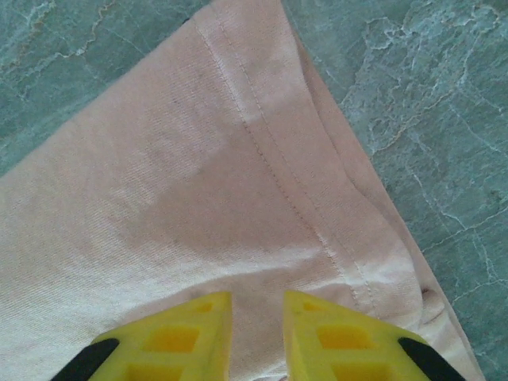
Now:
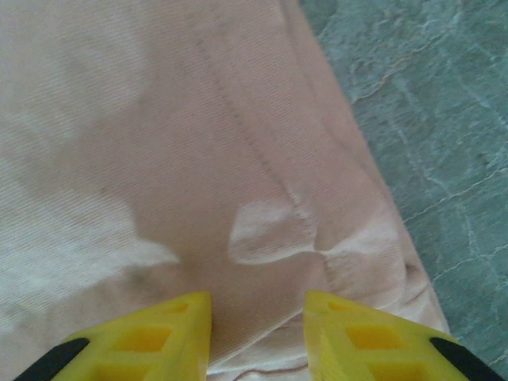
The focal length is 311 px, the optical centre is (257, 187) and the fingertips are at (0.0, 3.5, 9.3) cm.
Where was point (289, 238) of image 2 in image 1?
[319, 273]
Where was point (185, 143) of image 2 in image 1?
[235, 201]
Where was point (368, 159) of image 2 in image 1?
[387, 200]
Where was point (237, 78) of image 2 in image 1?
[274, 146]
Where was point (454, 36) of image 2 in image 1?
[462, 93]
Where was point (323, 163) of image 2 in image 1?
[346, 209]
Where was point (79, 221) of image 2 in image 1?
[159, 263]
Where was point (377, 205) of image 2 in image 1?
[394, 242]
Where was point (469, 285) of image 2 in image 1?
[489, 306]
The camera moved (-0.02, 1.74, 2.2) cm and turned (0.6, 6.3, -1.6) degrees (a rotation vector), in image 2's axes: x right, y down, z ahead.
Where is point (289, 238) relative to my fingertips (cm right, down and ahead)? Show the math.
Match in image 1: (319, 273)
Lens distortion: small
Corrected for the turn = (319, 273) rotated by (-0.6, -6.3, 1.6) degrees = (282, 276)
Disparity in y = 276 − 238 = 38 px
Pixels from centre = 276 − 187 = 89 px
Depth = (focal length × move down − pixels from centre × move ahead) ÷ disparity = (311 × 1.74 − 89 × 2.2) ÷ 38 = (541.14 − 195.8) ÷ 38 = 345.34 ÷ 38 = 9.1 cm
Right of the camera = (x − centre x) × depth ÷ focal length = (289 − 257) × 9.1 ÷ 311 = 0.9 cm
Down from the camera = (y − centre y) × depth ÷ focal length = (238 − 187) × 9.1 ÷ 311 = 1.5 cm
From the fingertips = (right, down, depth) − fingertips = (0.9, 1.5, 9.1) − (0.0, 3.5, 9.3) = (0.9, -2.0, -0.2) cm
Would the fingertips close on that exact spot? no
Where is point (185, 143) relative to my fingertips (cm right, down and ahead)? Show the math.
Match in image 1: (235, 201)
Lens distortion: small
Corrected for the turn = (235, 201) rotated by (-0.6, -6.3, 1.6) degrees = (200, 203)
Disparity in y = 203 − 143 = 60 px
Pixels from centre = 203 − 187 = 16 px
Depth = (focal length × move down − pixels from centre × move ahead) ÷ disparity = (311 × 1.74 − 16 × 2.2) ÷ 60 = (541.14 − 35.2) ÷ 60 = 505.94 ÷ 60 = 8.4 cm
Right of the camera = (x − centre x) × depth ÷ focal length = (185 − 257) × 8.4 ÷ 311 = -1.9 cm
Down from the camera = (y − centre y) × depth ÷ focal length = (143 − 187) × 8.4 ÷ 311 = -1.2 cm
From the fingertips = (right, down, depth) − fingertips = (-1.9, -1.2, 8.4) − (0.0, 3.5, 9.3) = (-1.9, -4.7, -0.9) cm
Would the fingertips close on that exact spot? no
